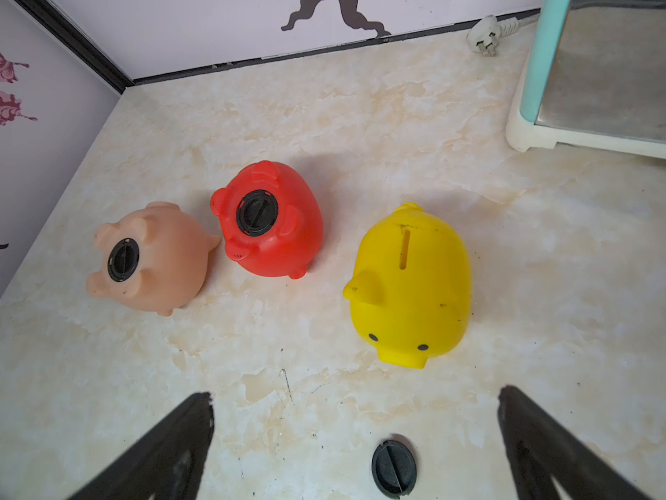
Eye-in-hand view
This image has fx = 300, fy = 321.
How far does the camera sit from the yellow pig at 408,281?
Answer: 20.6 centimetres.
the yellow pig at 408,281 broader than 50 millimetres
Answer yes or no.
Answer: Yes.
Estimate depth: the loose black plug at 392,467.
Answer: 24.9 centimetres.
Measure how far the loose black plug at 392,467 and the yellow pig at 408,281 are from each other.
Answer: 15.8 centimetres.
